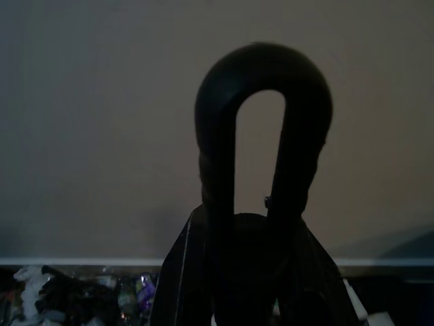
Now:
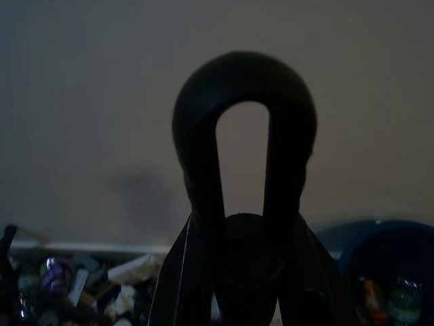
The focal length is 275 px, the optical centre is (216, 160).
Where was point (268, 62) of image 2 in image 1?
on the gripper
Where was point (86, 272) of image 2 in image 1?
hidden
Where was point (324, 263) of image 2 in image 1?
on the gripper
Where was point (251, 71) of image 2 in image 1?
on the gripper
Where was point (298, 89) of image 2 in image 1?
on the gripper
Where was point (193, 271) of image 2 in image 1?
on the gripper
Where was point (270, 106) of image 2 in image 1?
on the gripper
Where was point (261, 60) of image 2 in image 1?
on the gripper
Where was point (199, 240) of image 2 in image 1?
on the gripper
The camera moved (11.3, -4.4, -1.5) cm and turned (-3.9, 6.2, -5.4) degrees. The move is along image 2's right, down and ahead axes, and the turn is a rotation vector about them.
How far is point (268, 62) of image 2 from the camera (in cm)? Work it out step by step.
In image 1: it moves with the camera, so can't triangulate
Depth by eye ≈ 5.2 cm
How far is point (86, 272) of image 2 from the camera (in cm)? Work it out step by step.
In image 1: hidden, so can't triangulate
Depth by eye ≈ 64.1 cm
